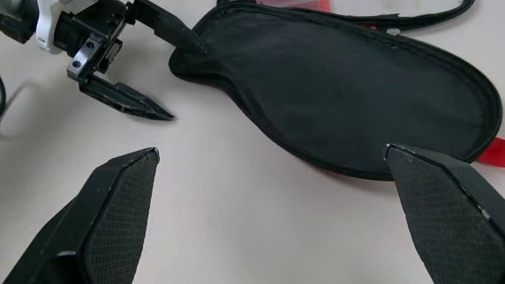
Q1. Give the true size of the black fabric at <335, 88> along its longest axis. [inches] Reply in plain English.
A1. The real-world length of the black fabric at <335, 88> comes to approximately 10.4 in.

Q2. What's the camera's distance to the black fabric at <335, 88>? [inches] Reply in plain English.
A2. The distance between the lens and the black fabric at <335, 88> is 11.3 in.

